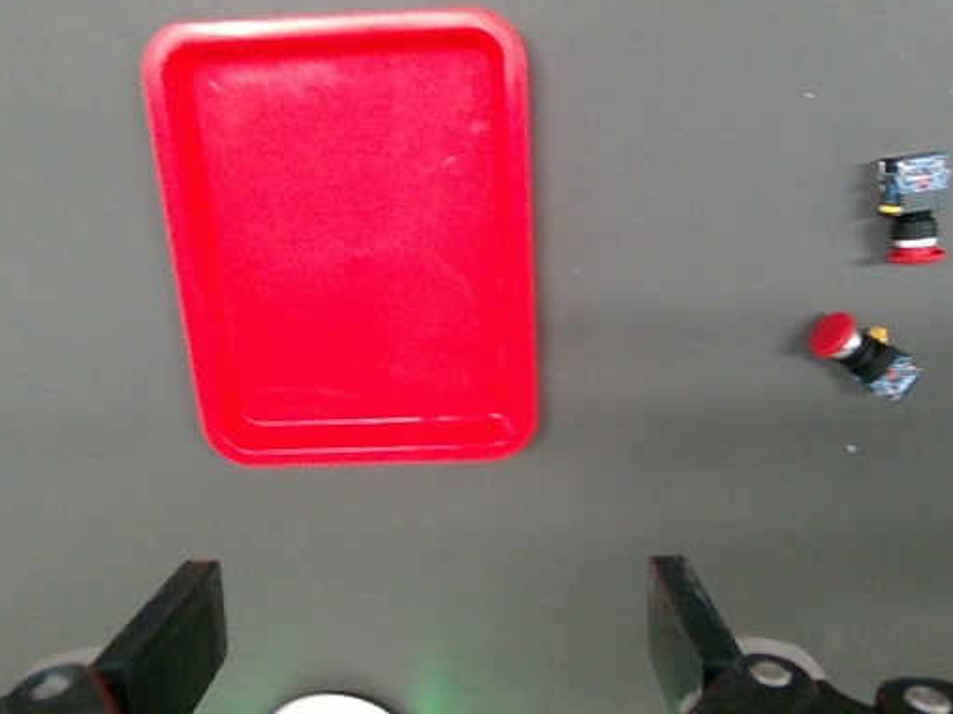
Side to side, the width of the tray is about 10.5 inches.
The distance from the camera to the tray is 21.6 inches.
